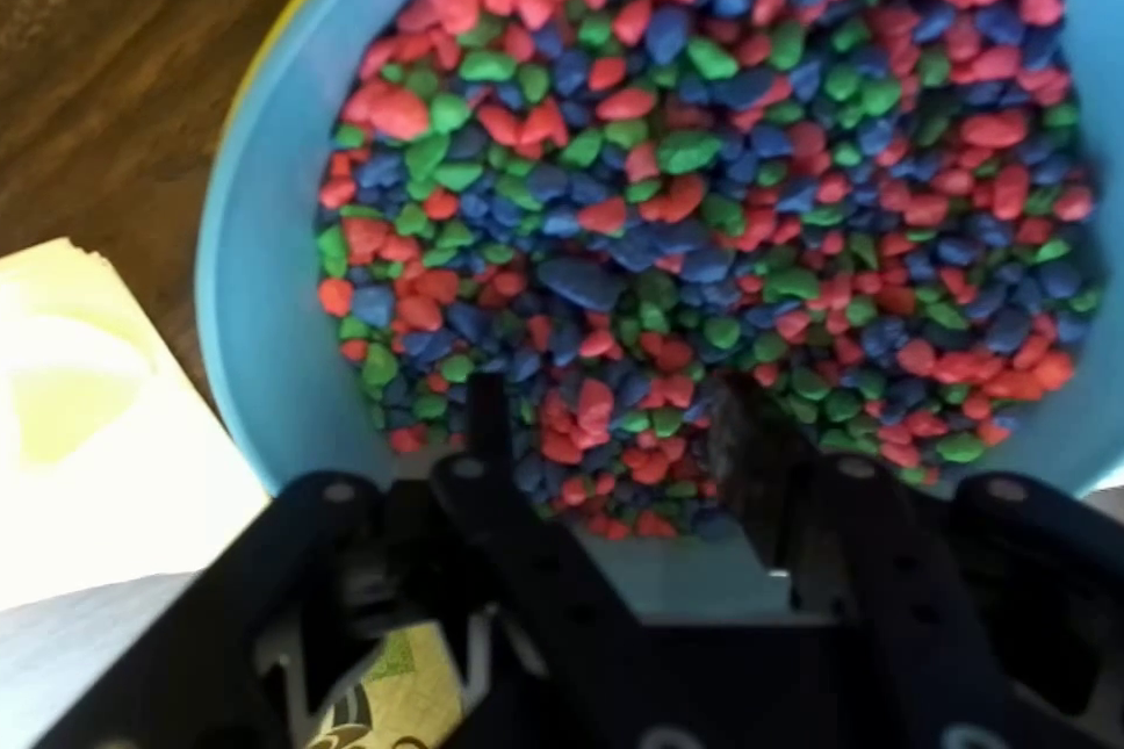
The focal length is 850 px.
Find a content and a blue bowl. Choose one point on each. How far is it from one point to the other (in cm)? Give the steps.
Content: at (692, 181), depth ≈ 15.1 cm
Blue bowl: at (273, 297), depth ≈ 15.4 cm
Gap in the image plane ≈ 7.8 cm
Depth gap = 15.4 − 15.1 = 0.3 cm
Total distance = √(gap in the image plane² + depth gap²) = √(7.8² + 0.3²) = 7.8 cm
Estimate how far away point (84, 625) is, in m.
0.317
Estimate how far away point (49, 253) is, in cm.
21.4
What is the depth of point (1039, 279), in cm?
16.3
